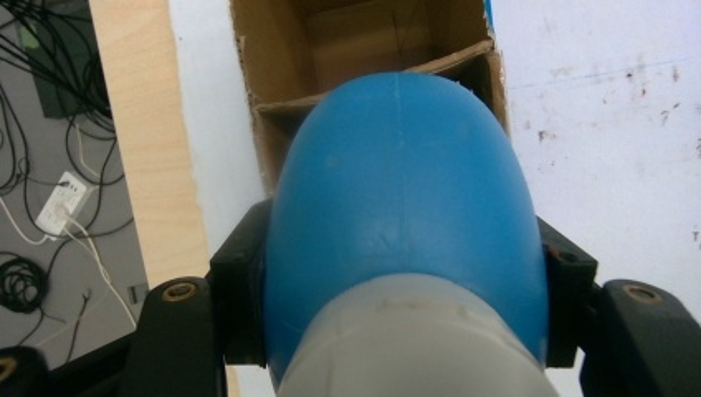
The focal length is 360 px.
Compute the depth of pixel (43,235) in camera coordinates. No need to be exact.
Close to 43 inches.
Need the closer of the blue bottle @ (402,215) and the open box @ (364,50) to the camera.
The blue bottle, I think.
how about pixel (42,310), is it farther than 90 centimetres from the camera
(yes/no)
Yes
